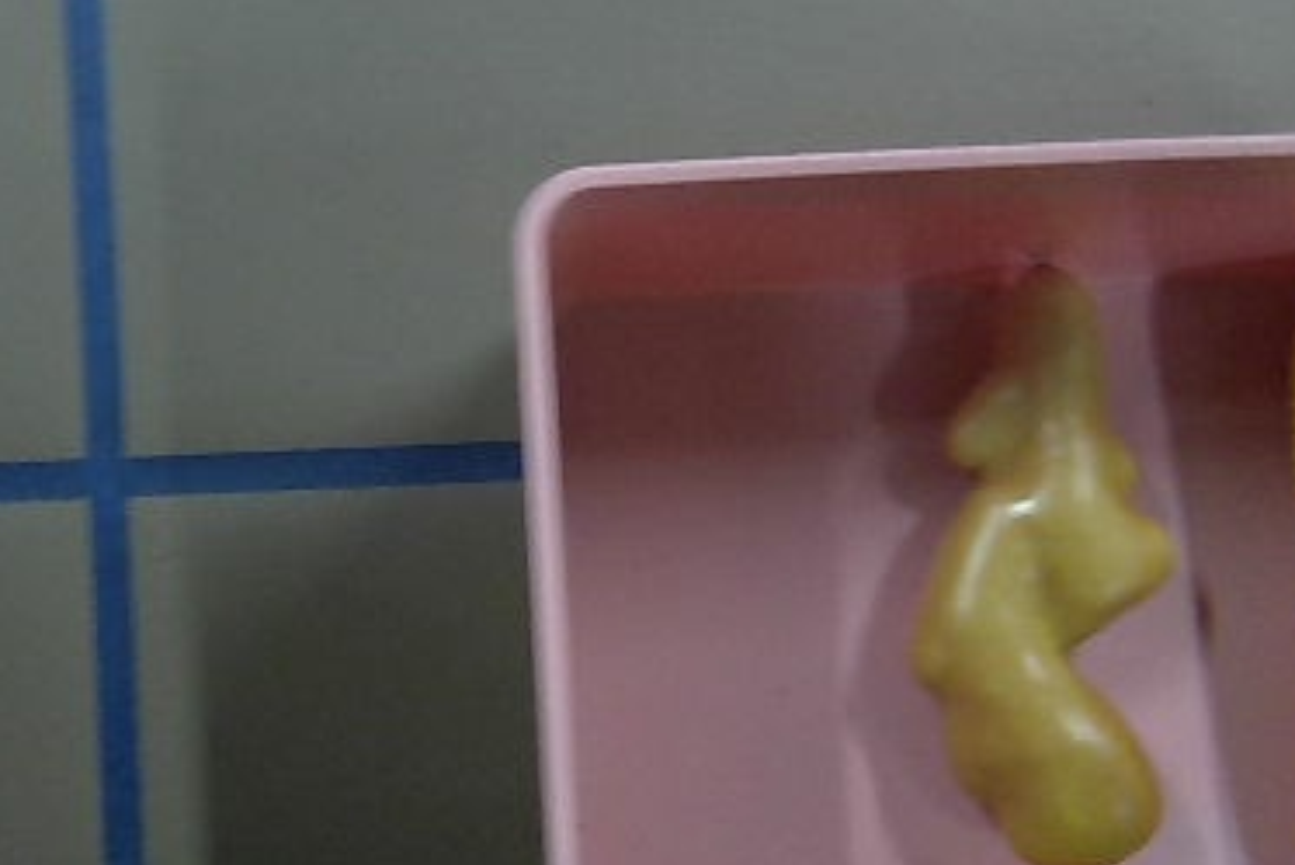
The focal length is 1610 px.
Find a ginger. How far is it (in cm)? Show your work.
Position in the image: (1050, 554)
Opposite edges: (1030, 858), (1063, 272)
Size in the image = √((1063 - 1030)² + (858 - 272)²) = 587 px
Actual size ≈ 13.4 cm
Depth = focal length × actual size / size in the image = 1610 × 13.4 / 587 = 36.8 cm
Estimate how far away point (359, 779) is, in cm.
39.3
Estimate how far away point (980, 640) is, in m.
0.364
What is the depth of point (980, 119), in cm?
40.1
